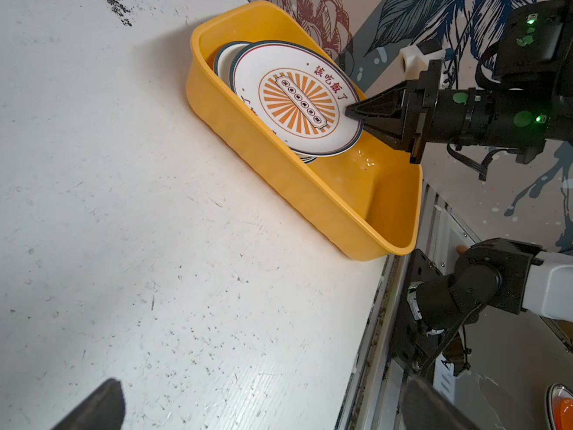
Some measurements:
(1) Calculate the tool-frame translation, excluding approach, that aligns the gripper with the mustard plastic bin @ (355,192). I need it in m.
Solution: right 0.157 meters and down 0.083 meters
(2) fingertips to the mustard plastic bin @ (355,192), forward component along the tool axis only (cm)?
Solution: ~38.3 centimeters
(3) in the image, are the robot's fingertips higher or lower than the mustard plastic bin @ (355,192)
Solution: lower
